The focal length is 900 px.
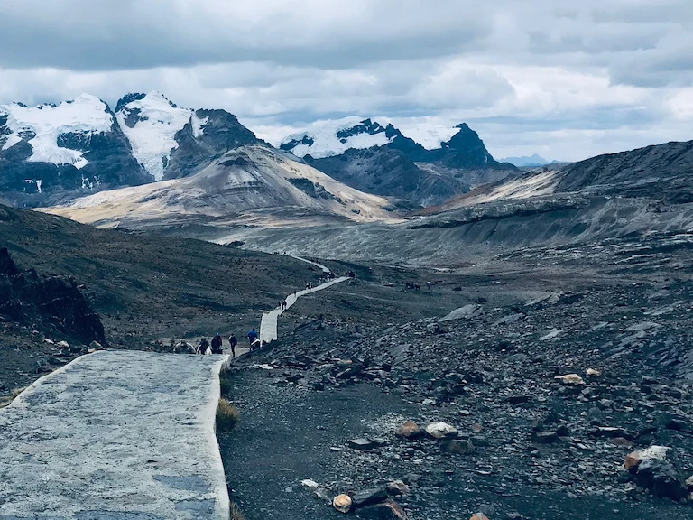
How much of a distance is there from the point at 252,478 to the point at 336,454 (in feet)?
7.01

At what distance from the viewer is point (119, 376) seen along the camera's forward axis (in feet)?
69.7

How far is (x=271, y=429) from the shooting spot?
1819 centimetres

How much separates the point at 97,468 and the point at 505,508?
20.9ft

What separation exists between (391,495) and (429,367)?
38.7ft

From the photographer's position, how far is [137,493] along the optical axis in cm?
1266

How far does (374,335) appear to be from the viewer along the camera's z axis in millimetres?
35250

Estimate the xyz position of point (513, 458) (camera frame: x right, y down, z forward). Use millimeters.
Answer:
(3065, 3627, 16453)

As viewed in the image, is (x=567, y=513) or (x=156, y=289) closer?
(x=567, y=513)

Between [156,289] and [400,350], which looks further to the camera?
[156,289]

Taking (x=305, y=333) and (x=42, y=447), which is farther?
(x=305, y=333)

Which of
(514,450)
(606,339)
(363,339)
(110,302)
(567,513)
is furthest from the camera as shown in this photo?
(110,302)

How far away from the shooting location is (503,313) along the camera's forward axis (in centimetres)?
3638

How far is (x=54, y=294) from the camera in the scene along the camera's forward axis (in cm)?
3959

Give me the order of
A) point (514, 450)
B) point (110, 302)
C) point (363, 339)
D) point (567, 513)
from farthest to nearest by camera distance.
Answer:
point (110, 302) → point (363, 339) → point (514, 450) → point (567, 513)

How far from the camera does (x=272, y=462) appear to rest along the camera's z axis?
52.3ft

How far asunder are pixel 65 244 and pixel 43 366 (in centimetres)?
5611

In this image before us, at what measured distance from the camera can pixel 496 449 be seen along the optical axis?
17.0 metres

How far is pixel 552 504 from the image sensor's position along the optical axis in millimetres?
14469

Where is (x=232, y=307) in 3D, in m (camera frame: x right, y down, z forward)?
(-8.40, 3.49, 66.12)

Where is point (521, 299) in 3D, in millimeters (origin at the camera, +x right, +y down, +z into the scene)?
(13895, 3124, 71500)

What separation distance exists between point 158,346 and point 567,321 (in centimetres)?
2100

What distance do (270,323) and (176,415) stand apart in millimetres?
36690
